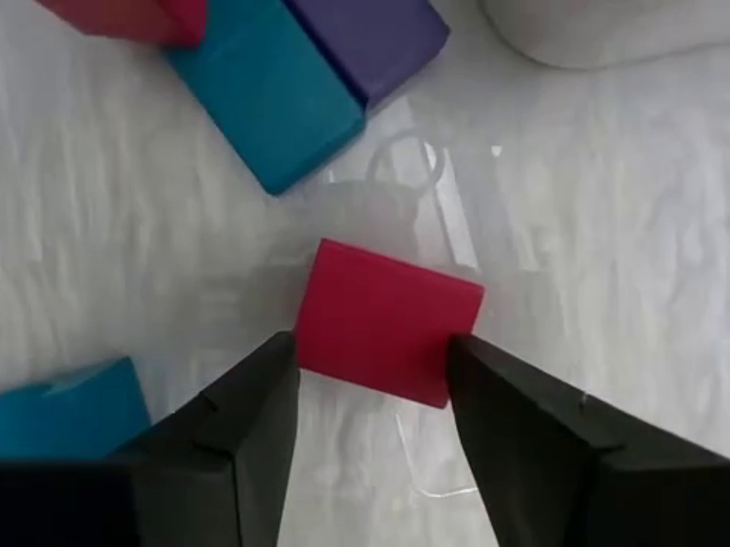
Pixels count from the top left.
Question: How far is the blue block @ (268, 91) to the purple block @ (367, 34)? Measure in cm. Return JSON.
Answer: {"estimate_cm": 2.6}

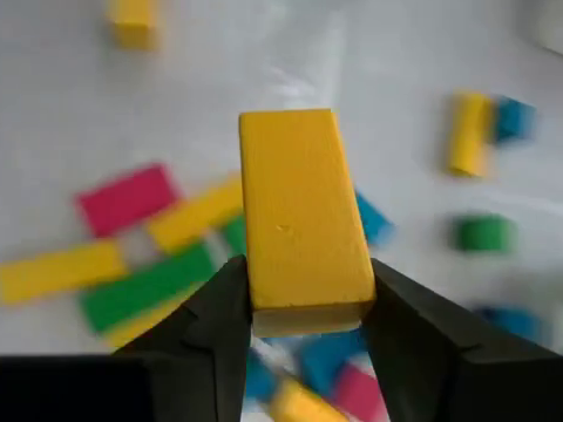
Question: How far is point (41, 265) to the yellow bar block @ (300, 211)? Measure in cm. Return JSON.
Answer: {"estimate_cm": 21.3}

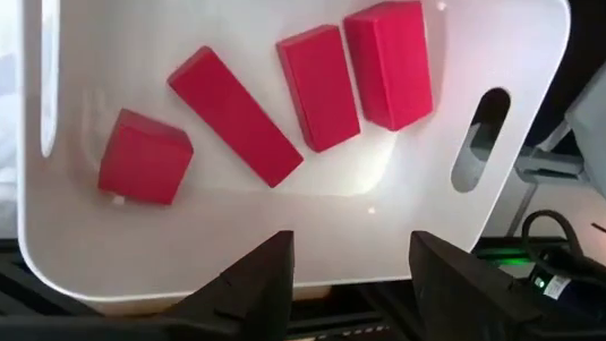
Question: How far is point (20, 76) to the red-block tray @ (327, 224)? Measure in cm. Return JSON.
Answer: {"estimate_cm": 15.8}

